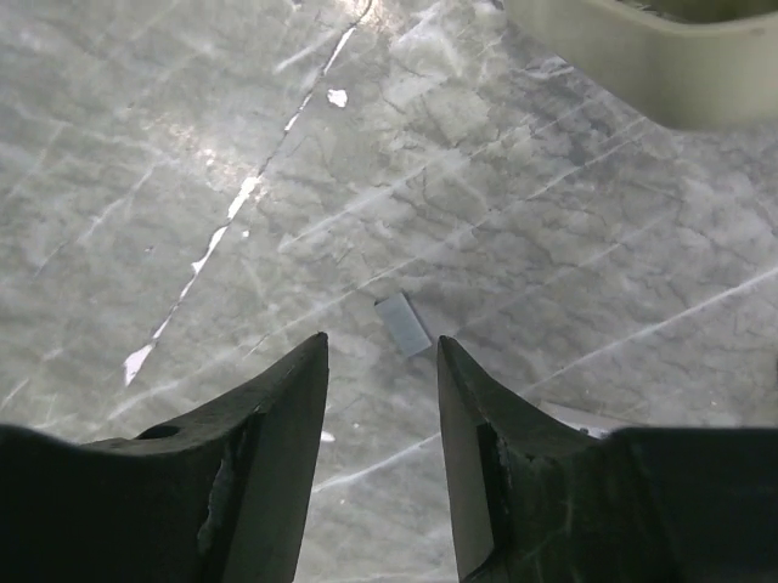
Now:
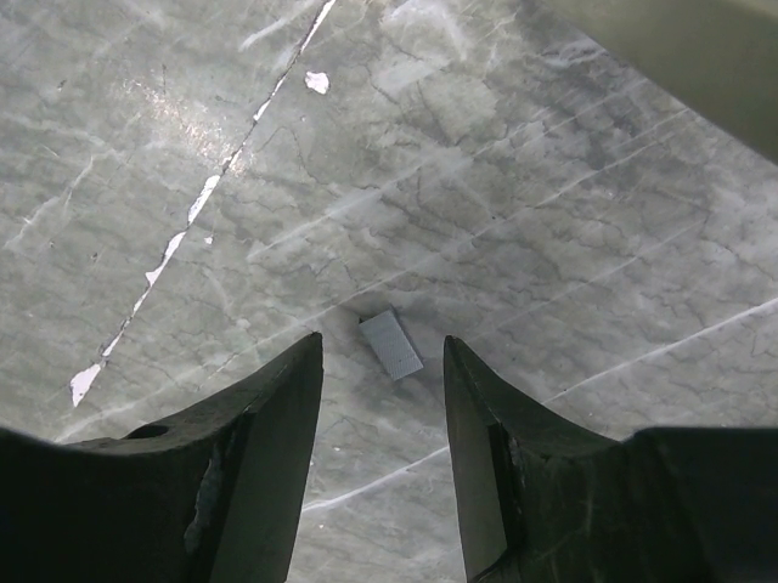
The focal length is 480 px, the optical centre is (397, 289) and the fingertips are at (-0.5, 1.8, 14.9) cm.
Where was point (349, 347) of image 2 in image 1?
[367, 328]
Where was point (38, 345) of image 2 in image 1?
[99, 329]
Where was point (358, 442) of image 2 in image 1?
[375, 419]
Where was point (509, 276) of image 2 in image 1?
[506, 262]
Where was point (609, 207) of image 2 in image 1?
[592, 198]
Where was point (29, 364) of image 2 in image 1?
[91, 346]
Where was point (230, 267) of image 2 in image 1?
[263, 257]
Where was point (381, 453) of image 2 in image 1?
[396, 430]
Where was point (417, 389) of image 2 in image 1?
[427, 368]
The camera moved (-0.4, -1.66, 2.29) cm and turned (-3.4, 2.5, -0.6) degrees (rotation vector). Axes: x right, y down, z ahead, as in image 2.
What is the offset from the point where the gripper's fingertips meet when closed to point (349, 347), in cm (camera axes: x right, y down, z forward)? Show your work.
Same point in image 1: (367, 328)
Lens distortion: small
Without the rotation = (367, 328) rotated by (3.4, -2.5, 0.6) degrees = (346, 299)
Disparity in y = 299 − 347 = -48 px
Pixels from centre = 299 − 289 = 10 px
Depth = (focal length × move down − pixels from centre × move ahead) ÷ disparity = (480 × (-1.66) − 10 × 2.29) ÷ (-48) = (-796.8 − 22.9) ÷ (-48) = -819.7 ÷ (-48) = 17.1 cm
Right of the camera = (x − centre x) × depth ÷ focal length = (349 − 397) × 17.1 ÷ 480 = -1.7 cm
Down from the camera = (y − centre y) × depth ÷ focal length = (347 − 289) × 17.1 ÷ 480 = 2.1 cm
From the fingertips = (right, down, depth) − fingertips = (-1.7, 2.1, 17.1) − (-0.5, 1.8, 14.9) = (-1.2, 0.3, 2.2) cm
If I closed now, would that point be between the fingertips? no
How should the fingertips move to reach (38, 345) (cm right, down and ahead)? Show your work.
Same point in image 1: (99, 329)
Lens distortion: small
Without the rotation = (99, 329) rotated by (3.4, -2.5, 0.6) degrees = (70, 298)
Disparity in y = 298 − 345 = -47 px
Pixels from centre = 298 − 289 = 9 px
Depth = (focal length × move down − pixels from centre × move ahead) ÷ disparity = (480 × (-1.66) − 9 × 2.29) ÷ (-47) = (-796.8 − 20.61) ÷ (-47) = -817.41 ÷ (-47) = 17.4 cm
Right of the camera ≈ -13.2 cm
Down from the camera ≈ 2.1 cm
From the fingertips = (right, down, depth) − fingertips = (-13.2, 2.1, 17.4) − (-0.5, 1.8, 14.9) = (-12.7, 0.3, 2.5) cm
If I closed now, would that point be between the fingertips? no
